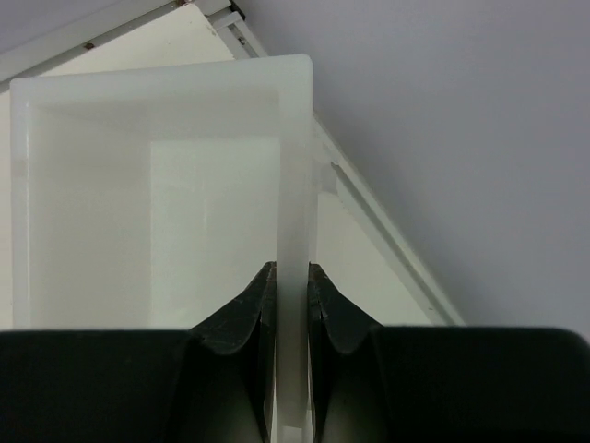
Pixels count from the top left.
> i need the depth for the white tray at column 295, row 138
I need it in inches. Return JSON.
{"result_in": 4.6}
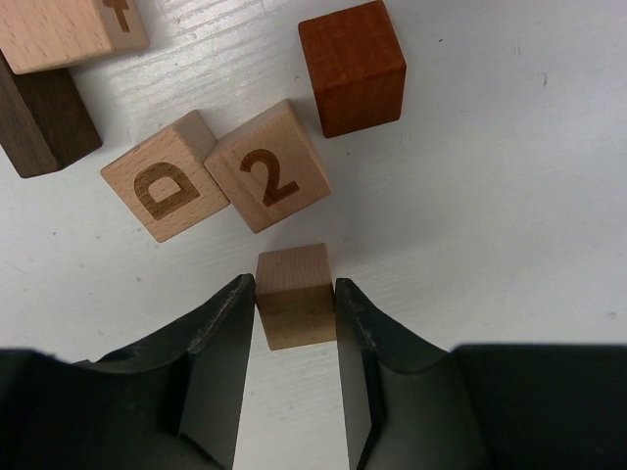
> i need the depth for the dark brown block at column 39, row 117
I need it in inches. Return JSON.
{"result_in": 4.4}
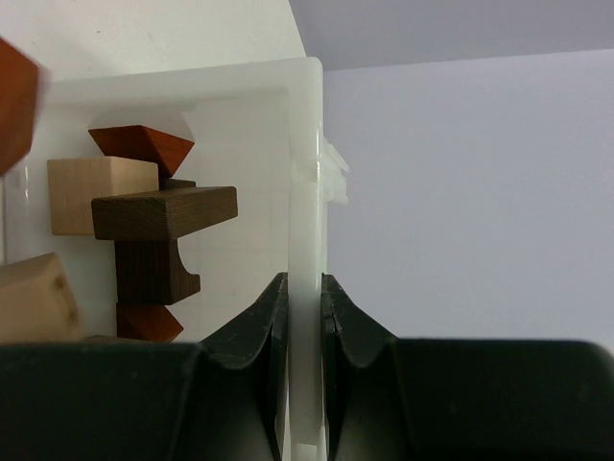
> i need the depth for the white plastic tray at column 305, row 144
I need it in inches. Return JSON.
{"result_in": 4.5}
